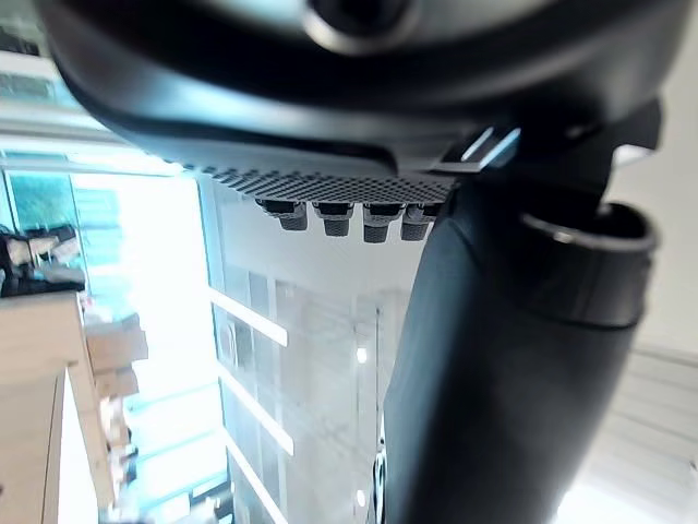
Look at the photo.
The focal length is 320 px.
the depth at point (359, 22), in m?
~0.037 metres
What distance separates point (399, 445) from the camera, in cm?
~6.2 centimetres
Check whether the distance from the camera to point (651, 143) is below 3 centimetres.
nope
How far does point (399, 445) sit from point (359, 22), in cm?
~6.6 centimetres
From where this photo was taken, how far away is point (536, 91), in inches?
~1.6 inches
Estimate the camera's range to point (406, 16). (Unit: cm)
~3.7 centimetres
